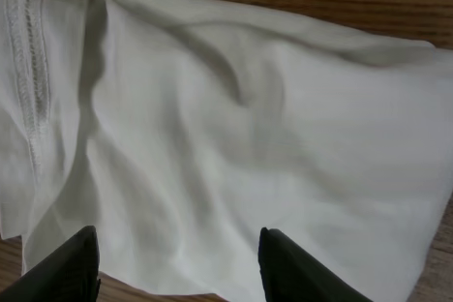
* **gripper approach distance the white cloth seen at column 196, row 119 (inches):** 2.6
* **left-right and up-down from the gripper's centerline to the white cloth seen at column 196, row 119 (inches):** right by 0.2 and up by 0.5
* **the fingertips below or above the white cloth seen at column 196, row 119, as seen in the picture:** below
